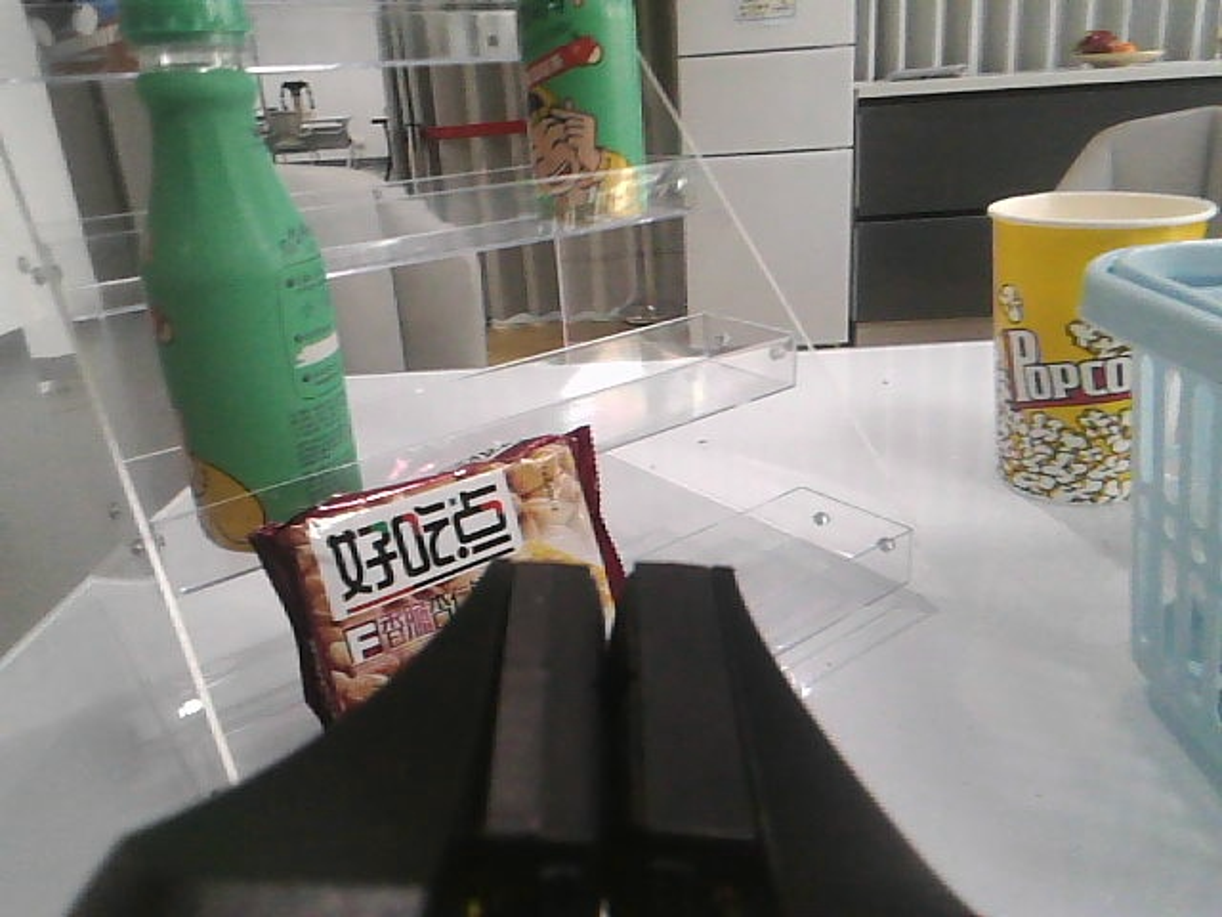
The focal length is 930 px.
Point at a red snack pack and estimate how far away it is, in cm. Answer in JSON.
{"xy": [371, 572], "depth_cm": 34.0}
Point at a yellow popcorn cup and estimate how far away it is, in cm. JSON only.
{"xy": [1062, 373], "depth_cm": 55.2}
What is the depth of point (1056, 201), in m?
0.608
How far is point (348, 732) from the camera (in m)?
0.077
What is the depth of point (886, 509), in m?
0.598
